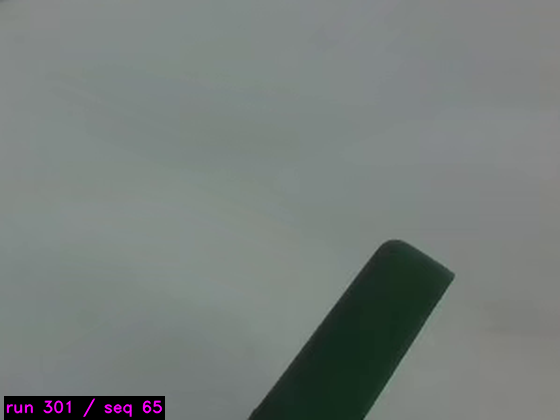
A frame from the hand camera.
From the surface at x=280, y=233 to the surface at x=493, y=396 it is 0.091m.
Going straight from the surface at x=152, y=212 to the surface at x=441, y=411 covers 0.118m.
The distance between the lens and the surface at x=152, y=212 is 0.380m.
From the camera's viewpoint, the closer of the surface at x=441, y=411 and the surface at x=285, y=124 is the surface at x=441, y=411.
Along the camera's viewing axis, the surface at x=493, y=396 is 0.333m out.
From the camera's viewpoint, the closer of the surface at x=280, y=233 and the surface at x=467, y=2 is the surface at x=280, y=233.
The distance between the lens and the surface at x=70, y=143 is 0.407m.
